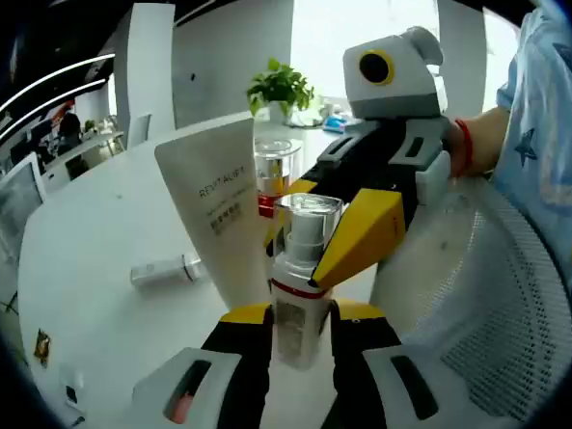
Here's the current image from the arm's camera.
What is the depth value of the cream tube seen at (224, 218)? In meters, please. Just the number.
0.103
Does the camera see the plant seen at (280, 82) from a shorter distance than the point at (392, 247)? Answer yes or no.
No
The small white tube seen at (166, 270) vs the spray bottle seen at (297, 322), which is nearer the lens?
spray bottle
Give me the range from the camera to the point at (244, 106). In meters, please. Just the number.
2.644
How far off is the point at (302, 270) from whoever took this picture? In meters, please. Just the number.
0.087
